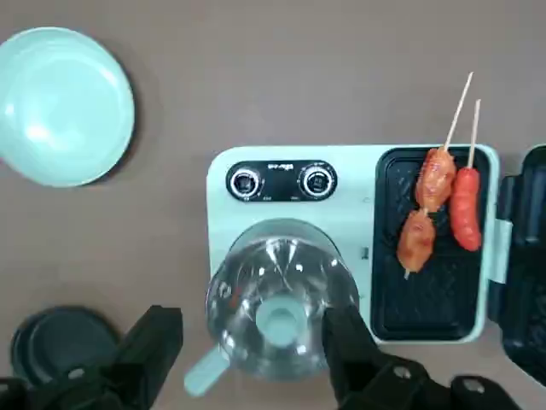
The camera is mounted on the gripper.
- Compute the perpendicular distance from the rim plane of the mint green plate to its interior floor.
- 14 mm.
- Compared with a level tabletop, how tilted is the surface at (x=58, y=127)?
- 1 degree.
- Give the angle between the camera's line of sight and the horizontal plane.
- 81 degrees.
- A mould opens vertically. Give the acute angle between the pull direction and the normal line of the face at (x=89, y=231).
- 0 degrees.
